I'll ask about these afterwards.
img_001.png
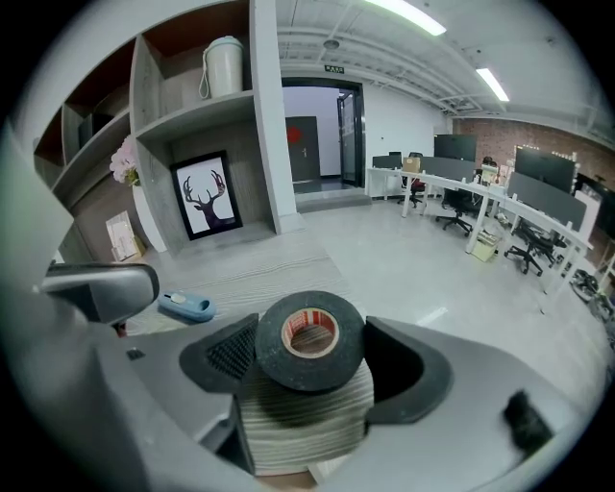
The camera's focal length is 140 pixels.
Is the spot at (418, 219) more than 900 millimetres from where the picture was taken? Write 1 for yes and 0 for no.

1

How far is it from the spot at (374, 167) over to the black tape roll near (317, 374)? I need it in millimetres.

3374

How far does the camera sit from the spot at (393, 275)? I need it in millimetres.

1121

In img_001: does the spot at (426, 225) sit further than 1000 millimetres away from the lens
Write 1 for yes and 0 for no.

1

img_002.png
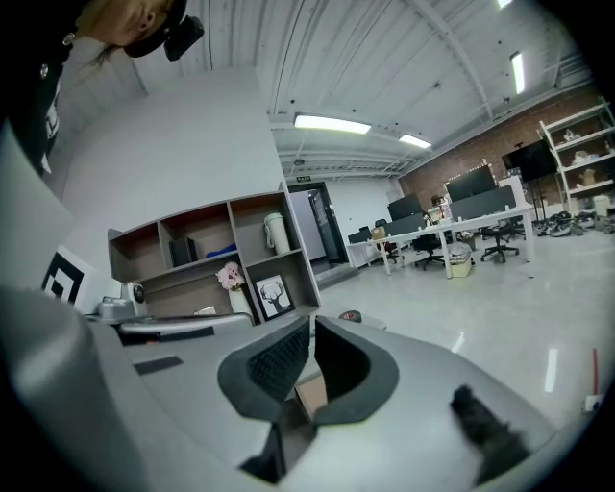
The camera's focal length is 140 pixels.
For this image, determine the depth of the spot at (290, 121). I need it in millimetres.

1681

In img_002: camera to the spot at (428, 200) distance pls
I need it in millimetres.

3759

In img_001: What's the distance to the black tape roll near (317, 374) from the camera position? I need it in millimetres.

66

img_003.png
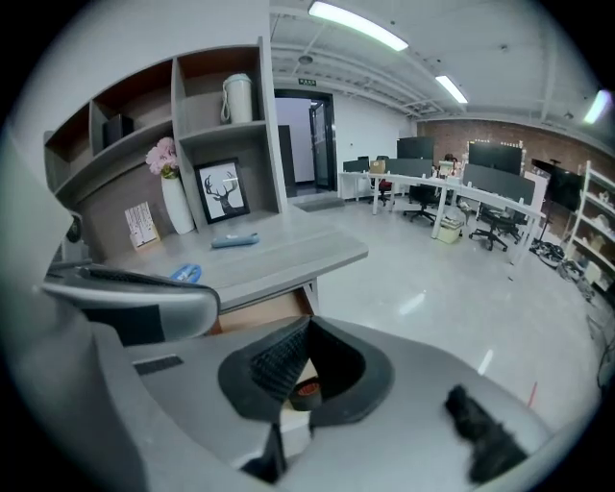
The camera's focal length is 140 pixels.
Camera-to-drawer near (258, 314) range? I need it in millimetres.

259

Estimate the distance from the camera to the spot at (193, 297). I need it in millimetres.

61

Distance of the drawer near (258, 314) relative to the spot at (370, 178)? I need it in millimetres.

3695

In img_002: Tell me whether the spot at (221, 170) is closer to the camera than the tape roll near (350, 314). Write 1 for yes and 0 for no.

0

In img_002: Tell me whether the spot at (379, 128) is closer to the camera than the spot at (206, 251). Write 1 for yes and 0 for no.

0

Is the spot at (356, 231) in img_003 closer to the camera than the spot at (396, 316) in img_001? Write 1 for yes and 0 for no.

0

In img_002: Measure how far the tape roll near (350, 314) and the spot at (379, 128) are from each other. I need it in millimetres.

3387

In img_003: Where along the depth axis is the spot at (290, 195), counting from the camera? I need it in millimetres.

3440

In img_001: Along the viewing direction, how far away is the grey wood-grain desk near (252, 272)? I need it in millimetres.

199

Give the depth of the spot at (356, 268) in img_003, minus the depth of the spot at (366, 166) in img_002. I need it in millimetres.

-2412

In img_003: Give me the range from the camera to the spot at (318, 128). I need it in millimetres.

3020

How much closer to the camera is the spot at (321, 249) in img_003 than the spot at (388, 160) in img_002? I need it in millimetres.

3185

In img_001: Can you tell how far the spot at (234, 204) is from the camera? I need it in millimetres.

340

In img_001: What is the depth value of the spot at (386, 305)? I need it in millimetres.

888

